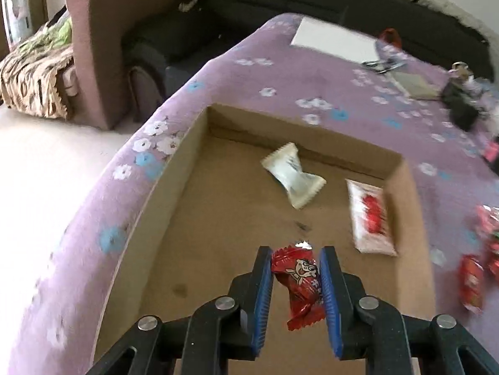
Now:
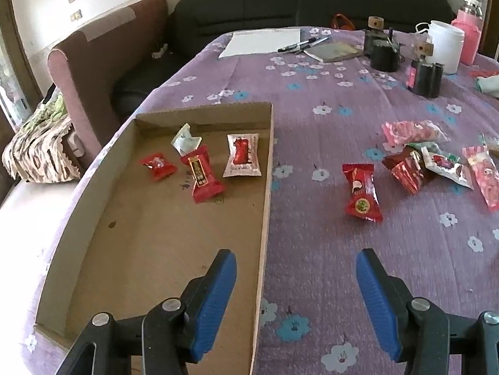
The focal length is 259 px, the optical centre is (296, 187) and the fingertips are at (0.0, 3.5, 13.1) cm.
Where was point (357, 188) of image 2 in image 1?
[473, 284]
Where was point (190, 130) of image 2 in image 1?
[298, 155]
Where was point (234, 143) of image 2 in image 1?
[361, 198]
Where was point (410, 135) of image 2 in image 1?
[498, 224]
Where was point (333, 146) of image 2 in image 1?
[444, 221]
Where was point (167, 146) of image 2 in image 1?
[253, 164]
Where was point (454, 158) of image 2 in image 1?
out of view
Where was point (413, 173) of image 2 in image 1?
out of view
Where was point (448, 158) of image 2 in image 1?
out of view
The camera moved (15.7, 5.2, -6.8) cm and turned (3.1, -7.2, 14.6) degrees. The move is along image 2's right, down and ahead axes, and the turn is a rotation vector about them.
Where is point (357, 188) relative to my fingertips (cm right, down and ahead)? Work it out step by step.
In image 1: (473, 284)
Lens distortion: too large to triangulate
Depth ≈ 23.2 cm
Right of the camera ≈ 5.6 cm
Down from the camera ≈ 0.2 cm
Offset = (right, down, depth) - fingertips = (5.6, 0.2, 23.2) - (0.0, 3.5, 13.1) = (5.6, -3.3, 10.1) cm
Between the fingers? no
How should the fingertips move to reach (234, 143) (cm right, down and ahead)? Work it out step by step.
In image 1: (361, 198)
Lens distortion: small
With the camera's turn undone = (361, 198) rotated by (-3.1, 7.2, -14.6) degrees = (399, 191)
Shift in x = 399 - 234 = 165 px
Pixels from centre = 399 - 296 = 103 px
Depth = (focal length * move right - pixels from centre * move ahead) / shift = (259 * 15.7 - 103 * (-6.8)) / 165 = (4066.3 - (-700.4)) / 165 = 4766.7 / 165 = 28.9 cm
Right of the camera ≈ -7.1 cm
Down from the camera ≈ -5.1 cm
Offset = (right, down, depth) - fingertips = (-7.1, -5.1, 28.9) - (0.0, 3.5, 13.1) = (-7.1, -8.6, 15.8) cm
Between the fingers? no
